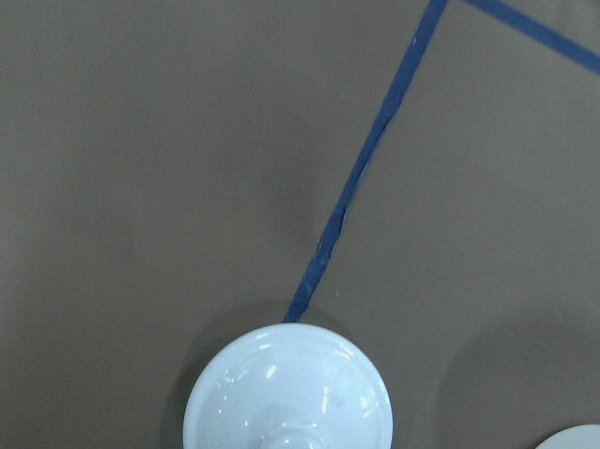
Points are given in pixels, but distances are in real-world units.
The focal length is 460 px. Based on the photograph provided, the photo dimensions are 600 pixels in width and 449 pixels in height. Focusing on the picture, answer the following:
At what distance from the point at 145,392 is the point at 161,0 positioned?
215 mm

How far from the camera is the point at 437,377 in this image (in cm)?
26.6

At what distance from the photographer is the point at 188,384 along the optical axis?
0.251m

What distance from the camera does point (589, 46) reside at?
27.6cm

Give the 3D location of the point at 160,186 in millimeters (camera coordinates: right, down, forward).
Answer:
(-76, -21, 251)

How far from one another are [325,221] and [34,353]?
0.564 ft

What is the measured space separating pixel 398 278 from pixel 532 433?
0.125 m

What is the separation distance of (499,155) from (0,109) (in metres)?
0.278

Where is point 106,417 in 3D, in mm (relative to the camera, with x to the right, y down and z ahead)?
(-104, 105, 248)

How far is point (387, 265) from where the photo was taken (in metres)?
0.261

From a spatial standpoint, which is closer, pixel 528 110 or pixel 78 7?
pixel 78 7

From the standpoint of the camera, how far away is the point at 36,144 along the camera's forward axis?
24.6cm

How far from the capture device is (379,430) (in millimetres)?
256

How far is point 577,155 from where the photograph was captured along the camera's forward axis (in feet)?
0.893

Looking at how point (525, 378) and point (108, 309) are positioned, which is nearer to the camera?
point (108, 309)

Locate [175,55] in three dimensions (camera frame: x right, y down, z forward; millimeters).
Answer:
(-68, -93, 253)

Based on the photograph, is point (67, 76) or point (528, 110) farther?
point (528, 110)

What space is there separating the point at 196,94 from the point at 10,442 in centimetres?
21.2

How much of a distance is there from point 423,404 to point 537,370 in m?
0.073

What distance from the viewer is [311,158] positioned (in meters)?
0.258

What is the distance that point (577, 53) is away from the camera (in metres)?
0.275
